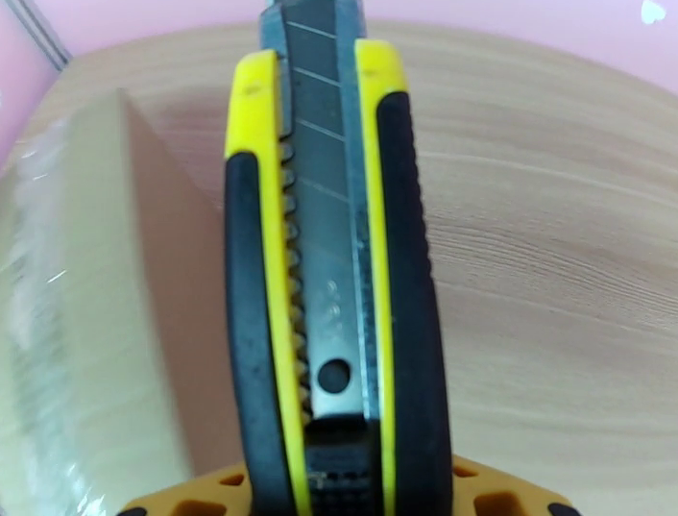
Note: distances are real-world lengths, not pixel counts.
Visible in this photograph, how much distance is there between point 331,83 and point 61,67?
82.6 cm

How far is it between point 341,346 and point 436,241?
26.2cm

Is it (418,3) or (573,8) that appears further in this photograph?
(418,3)

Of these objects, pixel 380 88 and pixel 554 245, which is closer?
pixel 380 88

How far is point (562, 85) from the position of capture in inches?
14.18

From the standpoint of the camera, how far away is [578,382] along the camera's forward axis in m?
0.251

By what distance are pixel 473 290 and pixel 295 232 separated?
0.834 feet

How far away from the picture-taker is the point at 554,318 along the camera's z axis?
0.894ft

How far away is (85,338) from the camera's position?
0.461ft

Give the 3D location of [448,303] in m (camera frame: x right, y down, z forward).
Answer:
(0.081, 0.033, 0.290)

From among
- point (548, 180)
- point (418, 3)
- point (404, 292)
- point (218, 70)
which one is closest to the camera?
point (404, 292)

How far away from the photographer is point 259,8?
454mm

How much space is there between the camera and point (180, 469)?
11.7cm

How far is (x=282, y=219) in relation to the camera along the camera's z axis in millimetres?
61

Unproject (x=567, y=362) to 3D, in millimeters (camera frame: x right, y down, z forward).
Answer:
(171, 77, 258)

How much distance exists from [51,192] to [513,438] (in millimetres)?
334

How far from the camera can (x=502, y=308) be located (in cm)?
28.2
